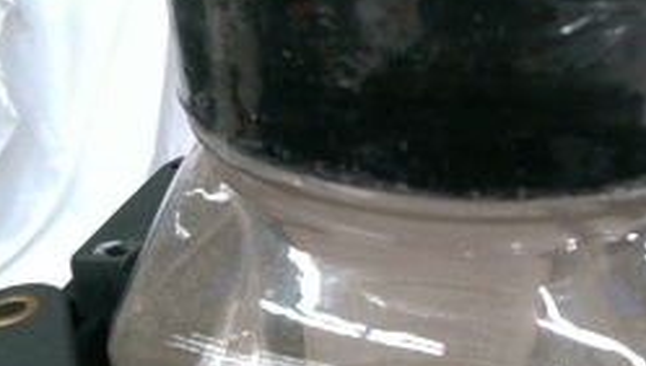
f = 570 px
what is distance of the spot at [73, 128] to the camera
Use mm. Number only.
1741
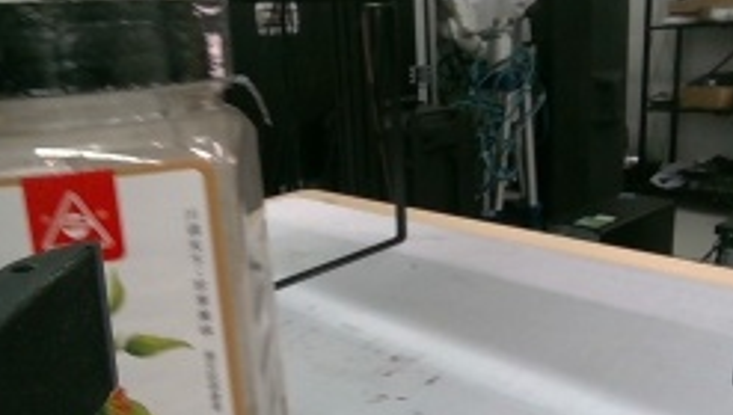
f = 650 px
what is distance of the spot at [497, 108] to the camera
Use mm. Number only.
2460
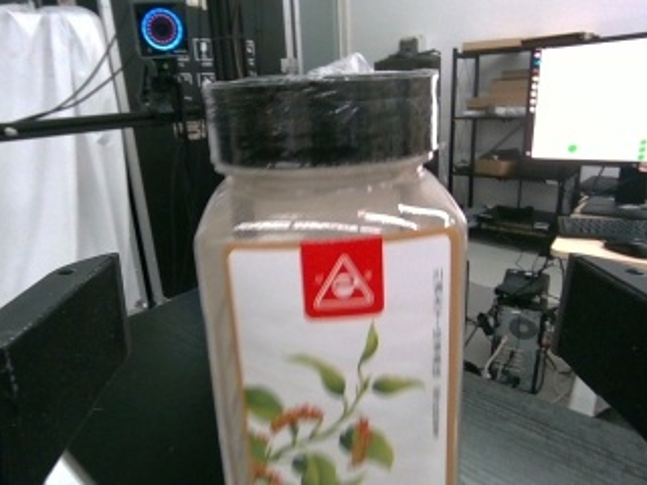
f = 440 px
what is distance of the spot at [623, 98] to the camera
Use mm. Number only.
1277
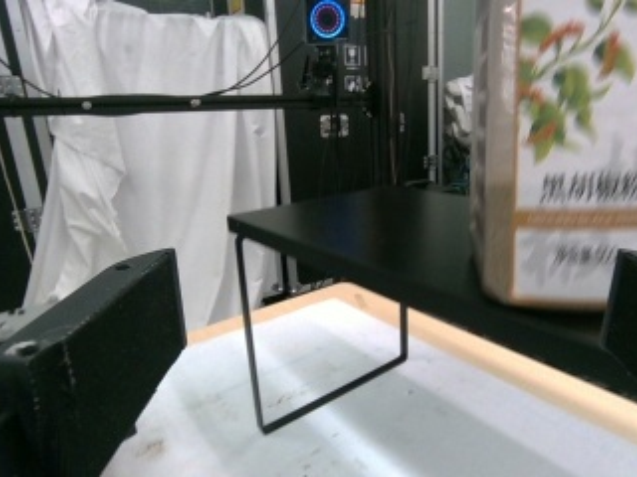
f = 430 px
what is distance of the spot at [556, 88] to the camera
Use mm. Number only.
151
